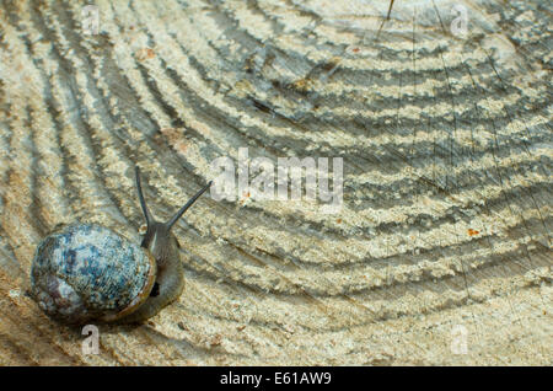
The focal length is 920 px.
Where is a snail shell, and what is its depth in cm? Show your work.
Location: (108, 271)
Edges: (31, 289), (178, 253)
Span in pixels = sqrt((178 - 31)^2 + (289 - 253)^2) = 151 px
Real span ≈ 3.3 cm
Depth = focal length * real span / span in pixels = 920 * 3.3 / 151 = 20.1 cm
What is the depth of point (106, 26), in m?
0.25
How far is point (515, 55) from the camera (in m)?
0.23
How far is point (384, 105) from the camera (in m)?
0.22
